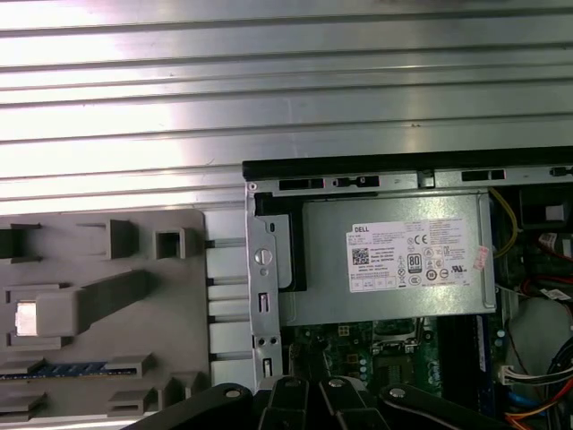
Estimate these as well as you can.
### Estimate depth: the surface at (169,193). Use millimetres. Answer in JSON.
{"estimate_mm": 381}

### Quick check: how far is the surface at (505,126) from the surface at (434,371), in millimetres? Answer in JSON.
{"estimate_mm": 275}

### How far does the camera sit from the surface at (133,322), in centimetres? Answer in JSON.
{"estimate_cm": 36.9}

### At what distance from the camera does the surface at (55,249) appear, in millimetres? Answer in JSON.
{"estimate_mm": 370}

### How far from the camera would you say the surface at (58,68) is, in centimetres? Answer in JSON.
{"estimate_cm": 38.3}

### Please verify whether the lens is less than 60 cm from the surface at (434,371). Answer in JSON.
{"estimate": true}

